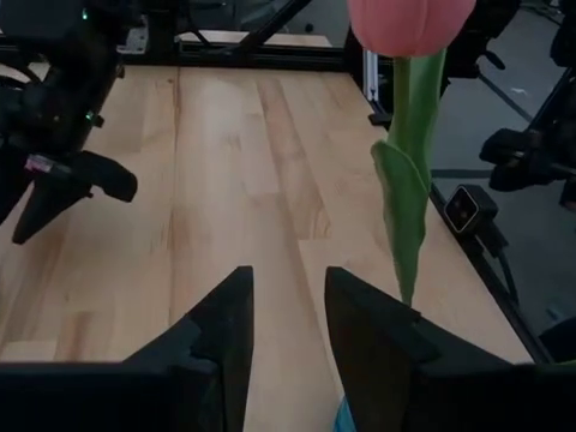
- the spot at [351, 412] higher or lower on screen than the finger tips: Lower.
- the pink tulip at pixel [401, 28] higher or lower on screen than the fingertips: Higher.
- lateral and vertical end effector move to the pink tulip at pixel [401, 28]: Right: 3 cm and up: 7 cm.
